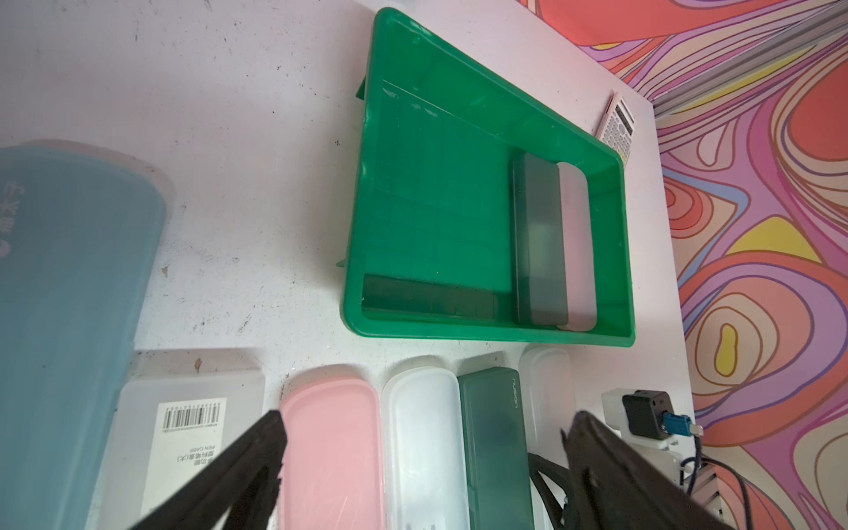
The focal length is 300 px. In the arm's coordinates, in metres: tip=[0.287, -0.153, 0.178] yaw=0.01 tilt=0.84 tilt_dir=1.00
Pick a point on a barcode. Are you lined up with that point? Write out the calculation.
Barcode: at (190, 416)
Spot straight below the gripper: (314, 368)
Gap right in the image ~ -0.073 m
Gap up in the image ~ -0.018 m
Image right, in the arm's axes = (cos(yaw), sin(yaw)) = (cos(0.01), sin(0.01)) = (1.000, 0.010)
Image up, in the arm's axes = (-sin(yaw), cos(yaw)) = (-0.010, 1.000)
Move = gap right * image right + gap up * image up = -0.073 * (1.000, 0.010) + (-0.018) * (-0.010, 1.000) = (-0.073, -0.019) m
Target = tip + move = (0.287, -0.153) + (-0.073, -0.019) = (0.214, -0.172) m
Length of the move = sqrt((-0.073)**2 + (-0.019)**2) = 0.075 m
Lined up (within 0.02 m)? 0.075 >= 0.02, so no
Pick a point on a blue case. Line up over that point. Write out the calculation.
Blue case: at (81, 210)
Spot straight below the gripper: (314, 368)
Gap right in the image ~ -0.137 m
Gap up in the image ~ 0.090 m
Image right, in the arm's axes = (cos(yaw), sin(yaw)) = (cos(0.01), sin(0.01)) = (1.000, 0.010)
Image up, in the arm's axes = (-sin(yaw), cos(yaw)) = (-0.010, 1.000)
Move = gap right * image right + gap up * image up = -0.137 * (1.000, 0.010) + 0.090 * (-0.010, 1.000) = (-0.138, 0.089) m
Target = tip + move = (0.287, -0.153) + (-0.138, 0.089) = (0.149, -0.064) m
Length of the move = sqrt((-0.138)**2 + 0.089**2) = 0.164 m
Lined up already (within 0.02 m)? 0.164 >= 0.02, so no
